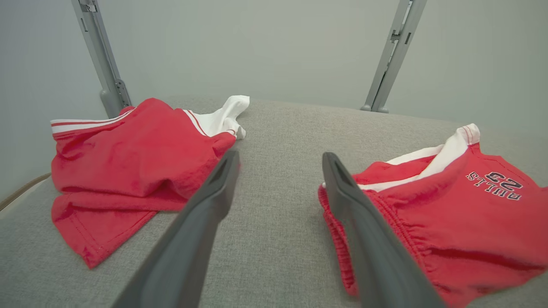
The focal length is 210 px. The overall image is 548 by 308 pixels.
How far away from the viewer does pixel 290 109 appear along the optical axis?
0.422 m

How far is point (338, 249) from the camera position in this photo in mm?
180

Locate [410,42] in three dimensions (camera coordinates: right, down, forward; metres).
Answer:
(0.437, -0.337, 0.654)

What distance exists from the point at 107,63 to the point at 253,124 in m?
0.781

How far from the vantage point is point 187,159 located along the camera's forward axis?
0.691 feet

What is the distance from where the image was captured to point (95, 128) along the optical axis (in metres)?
0.270

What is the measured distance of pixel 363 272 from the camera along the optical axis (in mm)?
61

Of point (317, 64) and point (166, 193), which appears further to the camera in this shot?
point (317, 64)

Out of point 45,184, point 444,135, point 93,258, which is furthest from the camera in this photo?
point 444,135

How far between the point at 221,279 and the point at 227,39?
722mm

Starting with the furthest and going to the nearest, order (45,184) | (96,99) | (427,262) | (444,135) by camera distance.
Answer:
1. (96,99)
2. (444,135)
3. (45,184)
4. (427,262)

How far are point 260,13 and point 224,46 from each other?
0.538 feet

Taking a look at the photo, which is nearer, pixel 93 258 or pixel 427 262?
pixel 427 262

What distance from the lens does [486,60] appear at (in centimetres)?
65.3

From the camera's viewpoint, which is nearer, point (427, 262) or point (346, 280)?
point (427, 262)

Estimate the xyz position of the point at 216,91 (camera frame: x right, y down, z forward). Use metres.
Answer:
(-0.224, -0.220, 0.815)

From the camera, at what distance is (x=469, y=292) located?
13.7cm

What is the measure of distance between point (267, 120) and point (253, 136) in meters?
0.058

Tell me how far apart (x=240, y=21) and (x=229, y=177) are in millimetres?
721

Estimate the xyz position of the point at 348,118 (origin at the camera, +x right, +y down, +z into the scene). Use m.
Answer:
(0.147, -0.056, 0.408)

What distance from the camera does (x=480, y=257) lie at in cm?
14.9

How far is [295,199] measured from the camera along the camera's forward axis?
0.233 metres

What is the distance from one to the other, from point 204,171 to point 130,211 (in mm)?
86
